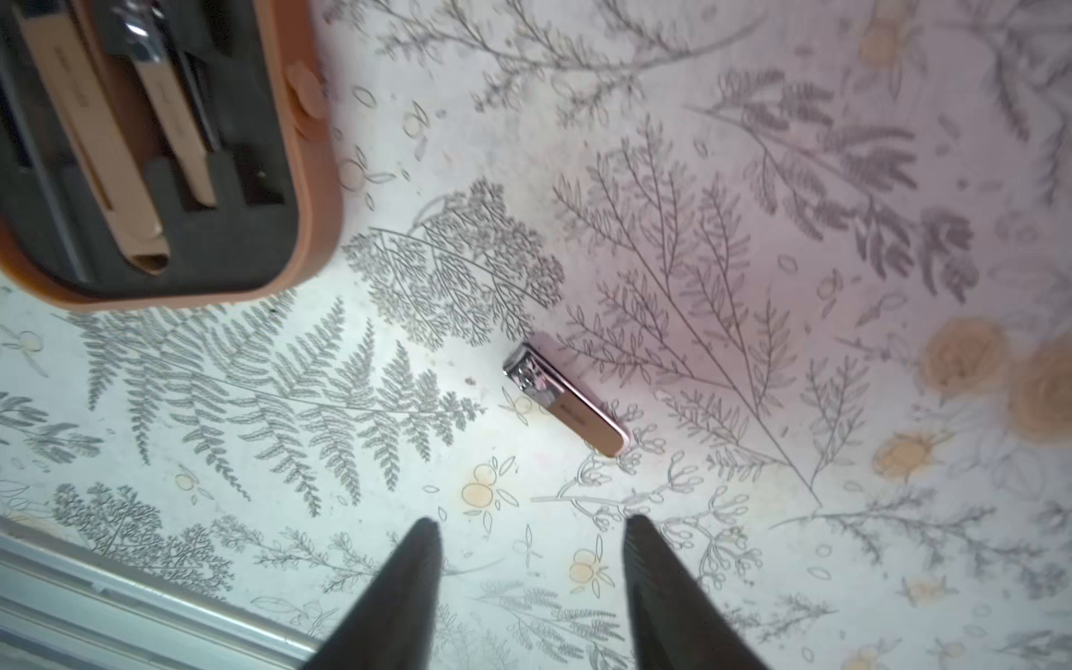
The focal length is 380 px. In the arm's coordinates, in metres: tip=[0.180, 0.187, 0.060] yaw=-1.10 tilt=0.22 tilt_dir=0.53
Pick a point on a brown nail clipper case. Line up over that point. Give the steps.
Brown nail clipper case: pixel (229, 252)
Where the gripper would land: (534, 430)
Gap right in the picture ≈ -0.098 m
Gap up in the picture ≈ 0.065 m
Picture right, in the arm's axes = (cos(yaw), sin(yaw)) = (cos(-1.10), sin(-1.10)) = (0.454, -0.891)
Picture up, in the arm's axes = (-sin(yaw), cos(yaw)) = (0.891, 0.454)
Move = gap right * picture right + gap up * picture up = -0.098 * (0.454, -0.891) + 0.065 * (0.891, 0.454) = (0.013, 0.117) m
Goal = tip + move = (0.180, 0.187) + (0.013, 0.117) = (0.193, 0.304) m
Length of the move = sqrt(0.013^2 + 0.117^2) = 0.118 m
Lined up before the move (within 0.02 m)? 0.118 >= 0.02, so no
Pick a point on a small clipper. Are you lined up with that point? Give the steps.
Small clipper: pixel (526, 366)
Where the gripper would land: (534, 430)
Gap right in the picture ≈ -0.003 m
Gap up in the picture ≈ 0.029 m
Picture right, in the arm's axes = (cos(yaw), sin(yaw)) = (cos(-1.10), sin(-1.10)) = (0.454, -0.891)
Picture up, in the arm's axes = (-sin(yaw), cos(yaw)) = (0.891, 0.454)
Move = gap right * picture right + gap up * picture up = -0.003 * (0.454, -0.891) + 0.029 * (0.891, 0.454) = (0.024, 0.016) m
Goal = tip + move = (0.180, 0.187) + (0.024, 0.016) = (0.204, 0.203) m
Length of the move = sqrt(0.024^2 + 0.016^2) = 0.029 m
Lined up (within 0.02 m)? 0.029 >= 0.02, so no
